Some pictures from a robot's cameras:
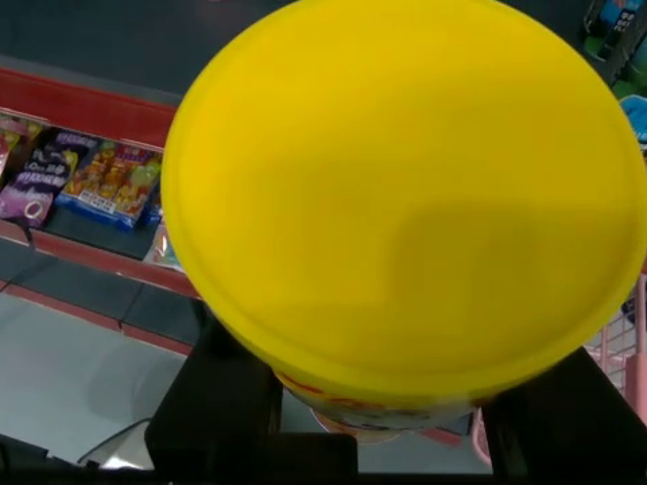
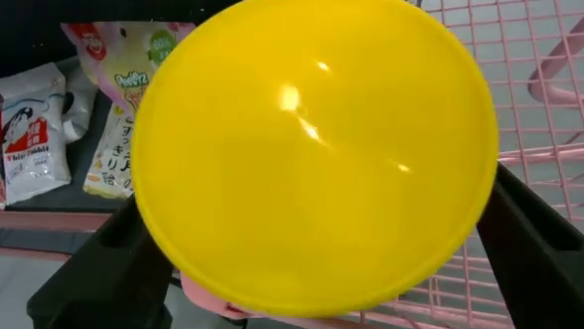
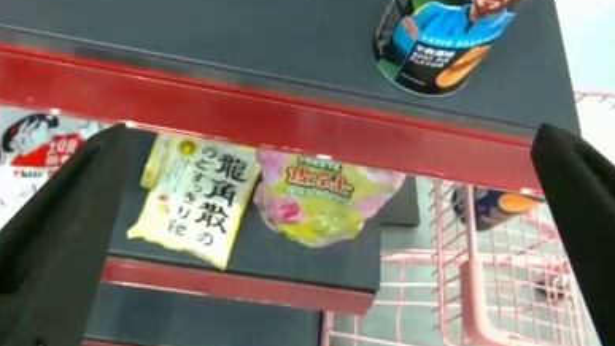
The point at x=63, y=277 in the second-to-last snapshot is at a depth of 3 in.
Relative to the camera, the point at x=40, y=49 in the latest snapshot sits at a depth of 12 in.
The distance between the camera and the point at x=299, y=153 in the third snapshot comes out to 13 in.
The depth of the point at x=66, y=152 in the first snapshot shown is 34 in.
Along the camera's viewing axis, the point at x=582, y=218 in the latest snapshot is 4 in out.
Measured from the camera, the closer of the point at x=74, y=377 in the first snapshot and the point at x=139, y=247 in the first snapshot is the point at x=139, y=247 in the first snapshot.
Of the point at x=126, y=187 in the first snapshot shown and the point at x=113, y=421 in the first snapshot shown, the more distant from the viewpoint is the point at x=113, y=421 in the first snapshot shown.
